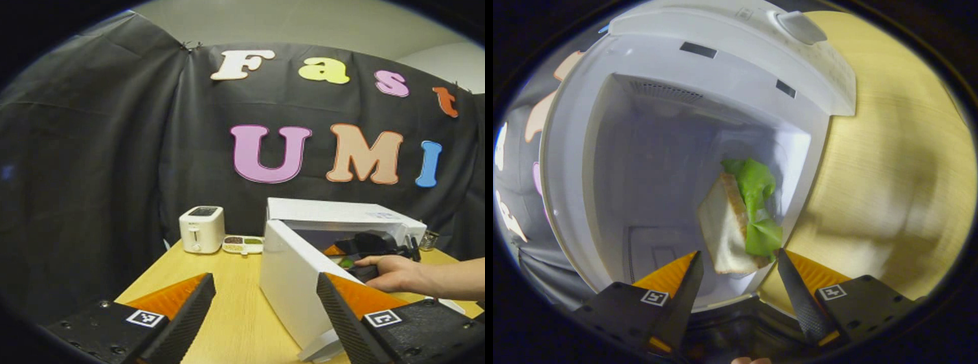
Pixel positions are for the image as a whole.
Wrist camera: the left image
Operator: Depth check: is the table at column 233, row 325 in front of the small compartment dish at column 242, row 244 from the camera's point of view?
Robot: yes
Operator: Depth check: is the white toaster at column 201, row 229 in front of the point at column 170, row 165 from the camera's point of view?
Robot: yes
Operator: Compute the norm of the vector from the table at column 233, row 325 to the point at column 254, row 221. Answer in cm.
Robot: They're about 52.9 cm apart.
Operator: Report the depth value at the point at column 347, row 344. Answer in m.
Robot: Roughly 0.064 m.
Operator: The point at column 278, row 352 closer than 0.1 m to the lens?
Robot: no
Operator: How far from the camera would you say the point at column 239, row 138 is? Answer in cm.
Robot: Roughly 79.6 cm.
